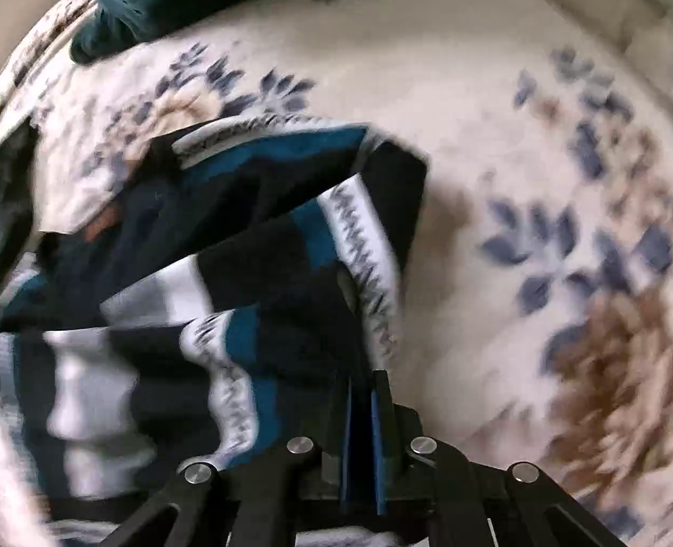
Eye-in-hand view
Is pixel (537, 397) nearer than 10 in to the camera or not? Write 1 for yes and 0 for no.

1

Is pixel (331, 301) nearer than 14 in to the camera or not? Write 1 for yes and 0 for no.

1

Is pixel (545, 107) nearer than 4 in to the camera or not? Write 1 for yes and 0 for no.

0

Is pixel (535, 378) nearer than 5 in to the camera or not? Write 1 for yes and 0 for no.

0

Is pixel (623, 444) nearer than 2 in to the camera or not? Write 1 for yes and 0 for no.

0

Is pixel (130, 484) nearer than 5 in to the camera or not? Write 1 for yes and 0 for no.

0

